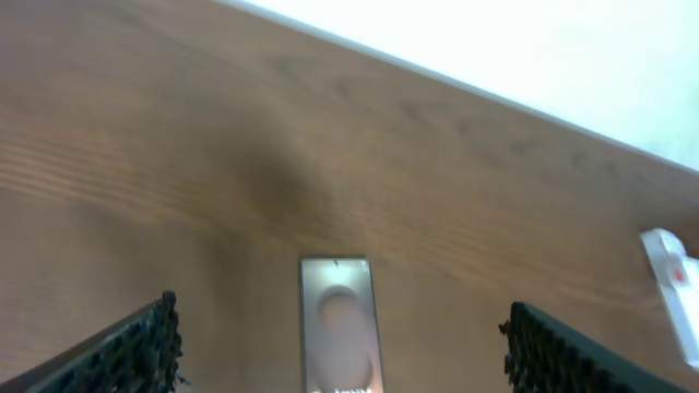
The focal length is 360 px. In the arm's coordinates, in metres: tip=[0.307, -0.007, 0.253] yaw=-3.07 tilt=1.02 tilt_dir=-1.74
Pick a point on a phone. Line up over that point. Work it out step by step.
Phone: pixel (343, 370)
Going straight down, the gripper lands at: (242, 374)
Gap right in the picture ≈ 0.093 m
Gap up in the picture ≈ 0.006 m
Picture right, in the arm's axes = (cos(yaw), sin(yaw)) = (cos(-3.07), sin(-3.07)) = (-0.997, -0.072)
Picture up, in the arm's axes = (-sin(yaw), cos(yaw)) = (0.072, -0.997)
Move = gap right × picture right + gap up × picture up = 0.093 × (-0.997, -0.072) + 0.006 × (0.072, -0.997) = (-0.092, -0.013) m
Goal = tip + move = (0.307, -0.007) + (-0.092, -0.013) = (0.215, -0.020) m
Distance to move = √((-0.092)² + (-0.013)²) = 0.093 m
Lined up before the move (within 0.02 m)? 0.093 ≥ 0.02, so no
